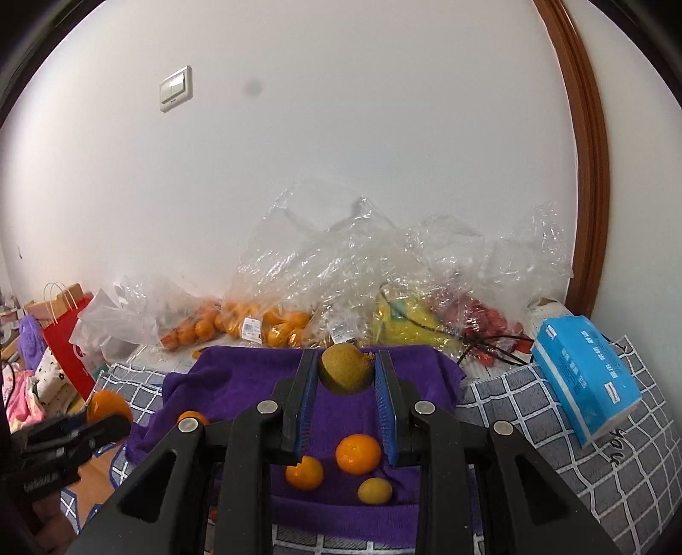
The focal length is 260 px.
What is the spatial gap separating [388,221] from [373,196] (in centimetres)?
4.7

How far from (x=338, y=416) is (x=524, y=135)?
52.8 cm

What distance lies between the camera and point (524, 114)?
0.304 metres

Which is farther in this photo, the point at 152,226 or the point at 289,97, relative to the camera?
the point at 152,226

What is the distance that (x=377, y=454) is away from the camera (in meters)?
0.201

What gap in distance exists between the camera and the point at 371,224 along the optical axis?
16.25 inches

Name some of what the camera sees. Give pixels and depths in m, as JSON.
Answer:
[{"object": "yellowish kumquat", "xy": [374, 491], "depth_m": 0.169}, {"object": "brown kiwi", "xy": [346, 368], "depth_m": 0.107}]

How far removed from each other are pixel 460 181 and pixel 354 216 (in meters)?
0.189

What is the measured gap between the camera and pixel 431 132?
35.1cm

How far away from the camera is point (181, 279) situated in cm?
50.7

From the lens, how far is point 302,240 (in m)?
0.401

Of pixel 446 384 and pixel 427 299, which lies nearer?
pixel 446 384

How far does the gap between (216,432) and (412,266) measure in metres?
0.308

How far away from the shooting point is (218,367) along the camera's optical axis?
0.346m

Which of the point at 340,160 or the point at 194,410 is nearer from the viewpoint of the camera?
the point at 194,410

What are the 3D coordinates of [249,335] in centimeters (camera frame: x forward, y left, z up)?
(41.7, 16.1, -7.4)

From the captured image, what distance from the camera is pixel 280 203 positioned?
34.2 cm

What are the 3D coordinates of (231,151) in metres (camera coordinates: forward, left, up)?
(0.389, 0.202, 0.248)
